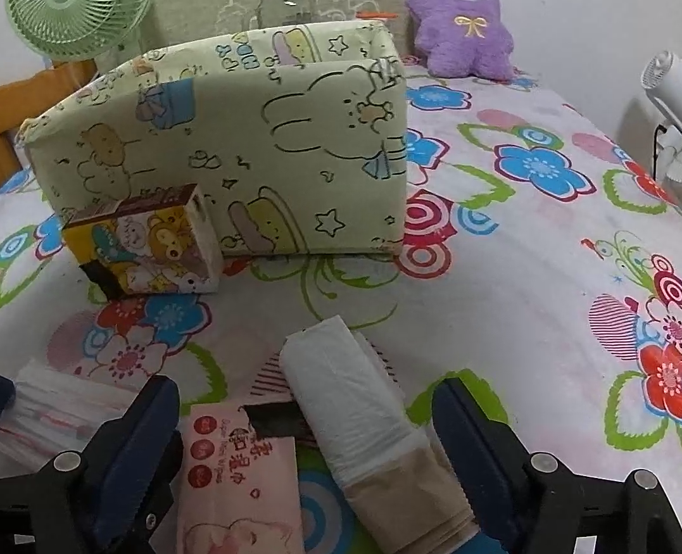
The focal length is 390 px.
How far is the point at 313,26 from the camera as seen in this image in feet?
0.780

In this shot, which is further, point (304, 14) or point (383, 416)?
point (304, 14)

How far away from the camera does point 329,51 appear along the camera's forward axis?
0.247 metres

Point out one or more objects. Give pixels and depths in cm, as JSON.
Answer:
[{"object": "pink wipes packet", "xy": [242, 516], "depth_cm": 9.9}, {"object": "white roll", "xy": [375, 431], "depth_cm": 11.6}]

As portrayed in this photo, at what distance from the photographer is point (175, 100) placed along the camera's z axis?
0.446ft

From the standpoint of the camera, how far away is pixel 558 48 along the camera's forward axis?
0.517m

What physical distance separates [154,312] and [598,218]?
267mm

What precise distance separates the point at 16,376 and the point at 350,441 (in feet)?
0.579

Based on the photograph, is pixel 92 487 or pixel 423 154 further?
pixel 423 154

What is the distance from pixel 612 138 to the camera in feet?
2.032

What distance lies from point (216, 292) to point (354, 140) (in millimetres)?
97

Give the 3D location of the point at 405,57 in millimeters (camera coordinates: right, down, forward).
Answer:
(108, -344, 540)

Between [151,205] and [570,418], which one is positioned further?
[151,205]

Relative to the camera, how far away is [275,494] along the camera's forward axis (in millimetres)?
105

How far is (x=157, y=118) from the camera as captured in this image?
142 millimetres

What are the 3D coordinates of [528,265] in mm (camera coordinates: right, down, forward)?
(96, -6, 184)

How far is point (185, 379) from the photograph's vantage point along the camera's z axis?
5.86 inches

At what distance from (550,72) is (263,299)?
669 millimetres
